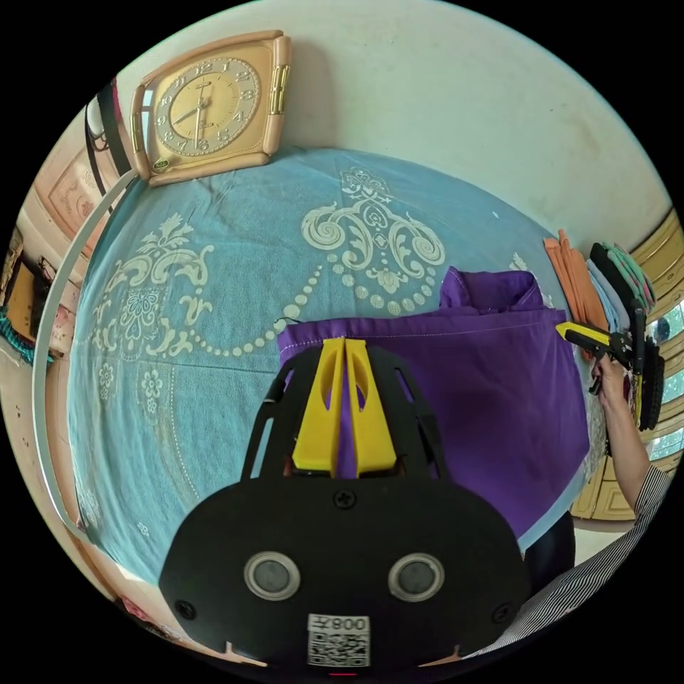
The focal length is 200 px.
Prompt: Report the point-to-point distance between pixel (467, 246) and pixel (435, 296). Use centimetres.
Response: 17.4 centimetres

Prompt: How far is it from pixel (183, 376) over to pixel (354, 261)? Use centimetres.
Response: 28.1 centimetres

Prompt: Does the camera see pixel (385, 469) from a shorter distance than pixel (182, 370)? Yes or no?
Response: yes

